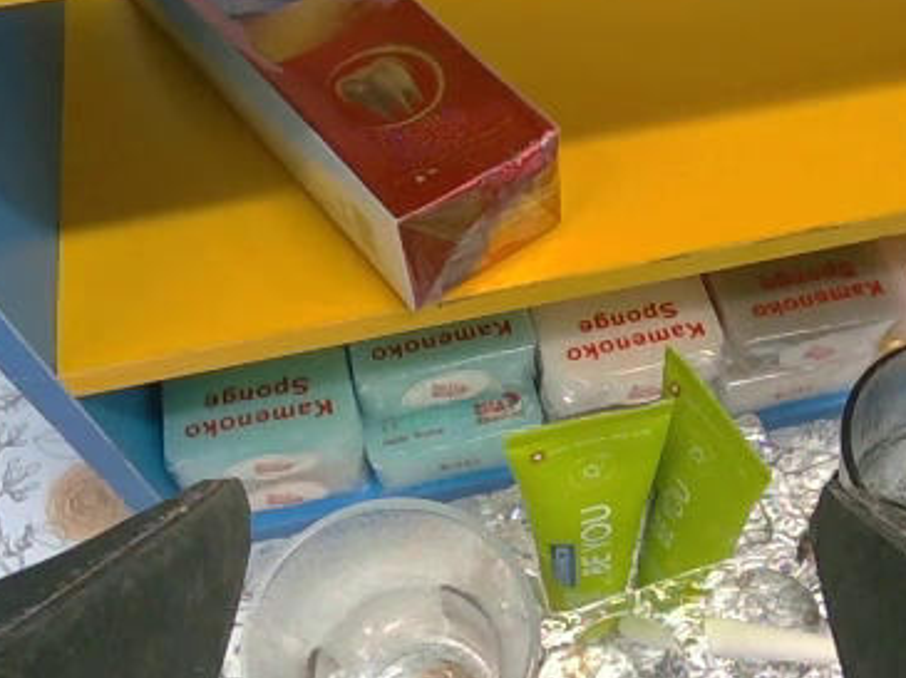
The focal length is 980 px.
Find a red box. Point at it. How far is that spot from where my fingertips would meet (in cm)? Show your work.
Where the fingertips would meet: pixel (532, 507), depth ≈ 14.9 cm
Red box: pixel (430, 162), depth ≈ 26.2 cm
Ahead = object depth - fingertip depth = 26.2 - 14.9 = 11.3 cm
Right of the fingertips ≈ -2.8 cm
Down from the fingertips ≈ -7.9 cm
Straight-line distance = √(ahead² + right² + down²) = √(11.3² + (-2.8)² + (-7.9)²) = 14.1 cm
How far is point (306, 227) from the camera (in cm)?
30.3
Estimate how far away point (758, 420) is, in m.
0.416
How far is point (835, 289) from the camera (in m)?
0.380
